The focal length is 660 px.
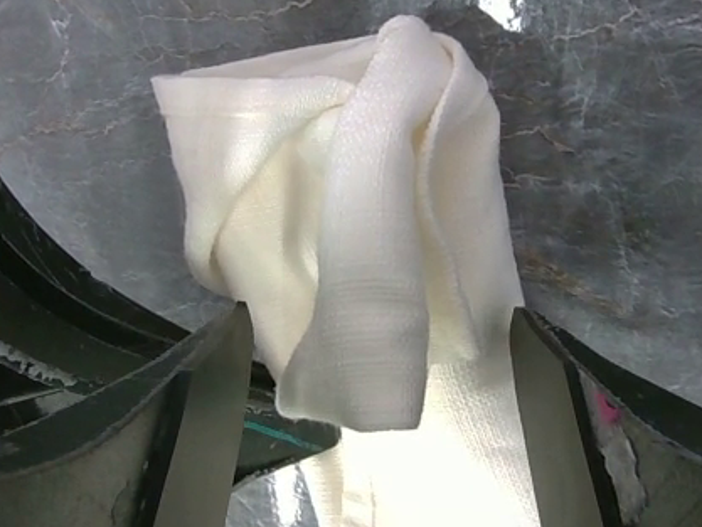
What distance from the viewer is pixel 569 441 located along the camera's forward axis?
103mm

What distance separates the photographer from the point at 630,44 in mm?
127

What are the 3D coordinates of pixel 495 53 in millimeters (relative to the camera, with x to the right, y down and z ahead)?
(32, -47, 142)

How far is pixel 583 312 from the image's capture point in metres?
0.155

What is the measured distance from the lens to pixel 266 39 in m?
0.173

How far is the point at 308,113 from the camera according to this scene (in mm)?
146

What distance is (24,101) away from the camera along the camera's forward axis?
23.7cm

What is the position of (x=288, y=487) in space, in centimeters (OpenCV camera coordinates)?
(-2.2, 8.0, 24.1)

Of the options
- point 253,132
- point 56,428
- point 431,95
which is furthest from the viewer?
point 253,132

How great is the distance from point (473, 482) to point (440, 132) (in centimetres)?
9.8

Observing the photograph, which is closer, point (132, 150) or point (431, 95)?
point (431, 95)

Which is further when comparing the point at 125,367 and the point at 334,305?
the point at 125,367

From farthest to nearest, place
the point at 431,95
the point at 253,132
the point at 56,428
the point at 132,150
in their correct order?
the point at 132,150
the point at 253,132
the point at 431,95
the point at 56,428

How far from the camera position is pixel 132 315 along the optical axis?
0.582 ft

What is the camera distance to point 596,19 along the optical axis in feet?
0.422

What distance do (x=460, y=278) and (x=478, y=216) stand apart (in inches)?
0.57

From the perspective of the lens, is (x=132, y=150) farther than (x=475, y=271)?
Yes

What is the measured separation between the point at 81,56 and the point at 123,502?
17.4 cm

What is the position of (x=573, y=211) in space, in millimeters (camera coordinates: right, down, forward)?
(51, -12, 147)

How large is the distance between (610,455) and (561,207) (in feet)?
0.246

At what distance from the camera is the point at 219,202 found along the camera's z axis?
0.546ft

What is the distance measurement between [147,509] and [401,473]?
0.369 feet

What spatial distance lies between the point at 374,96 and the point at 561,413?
0.069 metres
